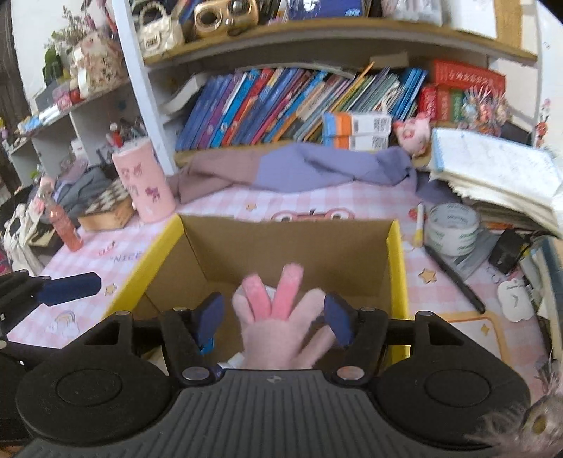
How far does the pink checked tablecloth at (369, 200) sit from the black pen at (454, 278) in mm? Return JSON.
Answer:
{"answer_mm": 223}
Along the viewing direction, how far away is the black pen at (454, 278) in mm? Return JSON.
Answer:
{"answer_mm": 289}
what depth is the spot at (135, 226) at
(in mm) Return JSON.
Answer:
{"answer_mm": 525}
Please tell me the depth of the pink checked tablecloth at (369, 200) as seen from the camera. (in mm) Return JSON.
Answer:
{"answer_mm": 464}
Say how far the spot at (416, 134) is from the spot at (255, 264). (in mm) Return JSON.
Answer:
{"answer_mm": 418}
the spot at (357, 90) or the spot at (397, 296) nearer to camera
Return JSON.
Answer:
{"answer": "spot at (397, 296)"}
